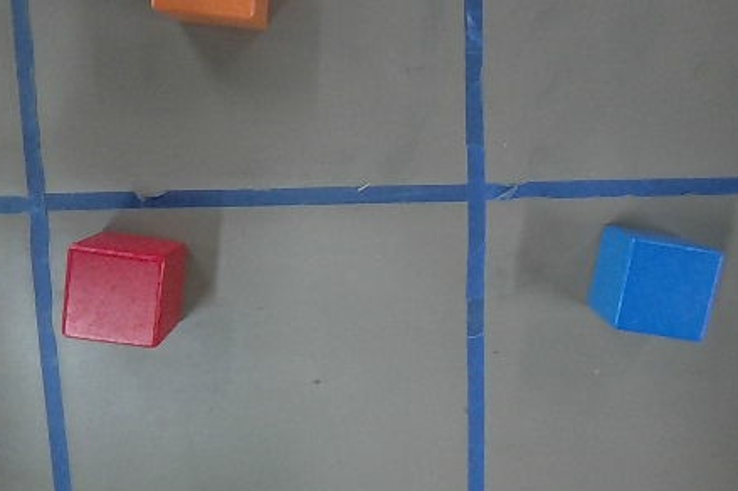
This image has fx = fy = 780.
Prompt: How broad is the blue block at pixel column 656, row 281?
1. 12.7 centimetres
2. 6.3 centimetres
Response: 2. 6.3 centimetres

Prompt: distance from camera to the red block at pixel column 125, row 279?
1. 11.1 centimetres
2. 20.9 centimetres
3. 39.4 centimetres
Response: 3. 39.4 centimetres

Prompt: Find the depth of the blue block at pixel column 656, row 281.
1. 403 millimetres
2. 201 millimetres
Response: 1. 403 millimetres

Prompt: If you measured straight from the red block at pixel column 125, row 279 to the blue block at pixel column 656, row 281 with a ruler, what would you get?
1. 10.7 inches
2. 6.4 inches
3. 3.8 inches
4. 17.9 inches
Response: 1. 10.7 inches

